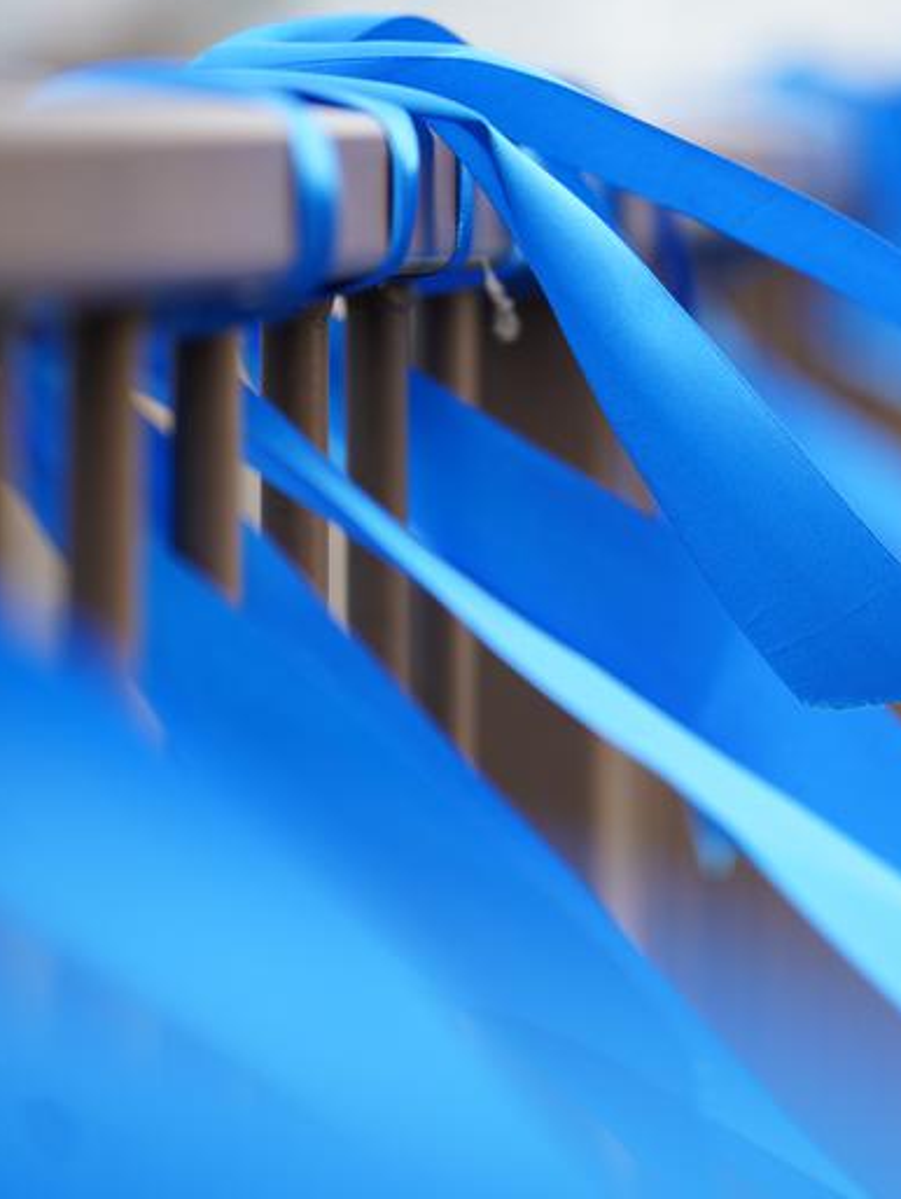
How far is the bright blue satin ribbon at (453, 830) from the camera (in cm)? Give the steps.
Opposite edges: (23, 368), (794, 1198)
Real size ≈ 25.1 cm
Size in the image = √((794 - 23)² + (1198 - 368)²) = 1133 px
Focal length ≈ 5420 px
Depth = focal length × real size / size in the image = 5420 × 25.1 / 1133 = 120.1 cm
